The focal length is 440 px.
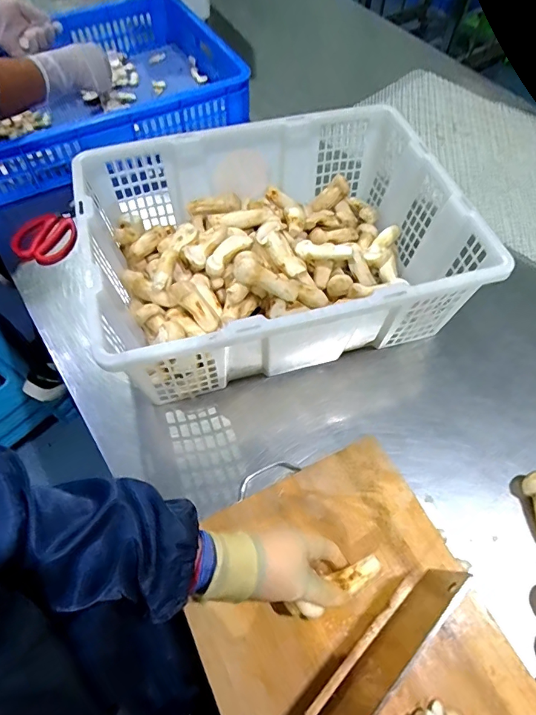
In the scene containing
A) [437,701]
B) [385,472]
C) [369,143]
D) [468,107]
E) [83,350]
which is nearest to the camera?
[437,701]

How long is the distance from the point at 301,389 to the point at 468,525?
0.254 metres

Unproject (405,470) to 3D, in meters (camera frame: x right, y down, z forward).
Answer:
(0.170, 0.139, 0.542)

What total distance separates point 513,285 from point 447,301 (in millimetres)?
213

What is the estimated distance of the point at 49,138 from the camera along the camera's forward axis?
71.3 cm

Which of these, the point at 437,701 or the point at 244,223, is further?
the point at 244,223

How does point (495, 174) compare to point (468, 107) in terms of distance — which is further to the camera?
point (468, 107)

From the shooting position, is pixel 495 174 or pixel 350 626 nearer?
pixel 350 626

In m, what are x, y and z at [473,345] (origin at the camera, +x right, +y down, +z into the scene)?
(0.297, -0.018, 0.633)

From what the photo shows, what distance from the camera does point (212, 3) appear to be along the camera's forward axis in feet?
3.288

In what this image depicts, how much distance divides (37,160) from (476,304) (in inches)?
29.71

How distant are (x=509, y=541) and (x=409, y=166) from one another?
0.501 m

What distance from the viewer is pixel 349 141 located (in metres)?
0.675

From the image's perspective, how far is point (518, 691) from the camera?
16.21 inches

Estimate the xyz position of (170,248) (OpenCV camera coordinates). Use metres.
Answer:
(-0.131, -0.146, 0.586)

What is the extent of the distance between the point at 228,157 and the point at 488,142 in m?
0.568

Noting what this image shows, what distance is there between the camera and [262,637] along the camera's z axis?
43.2 centimetres

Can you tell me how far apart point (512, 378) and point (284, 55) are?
857 millimetres

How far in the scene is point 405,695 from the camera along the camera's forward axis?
0.407 metres

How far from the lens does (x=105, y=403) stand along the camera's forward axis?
0.591 m

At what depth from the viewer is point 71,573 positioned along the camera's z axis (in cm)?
32.7

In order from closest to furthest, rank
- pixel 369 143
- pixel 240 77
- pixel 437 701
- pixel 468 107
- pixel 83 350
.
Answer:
pixel 437 701 < pixel 83 350 < pixel 369 143 < pixel 240 77 < pixel 468 107

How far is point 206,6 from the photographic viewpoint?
3.462 feet
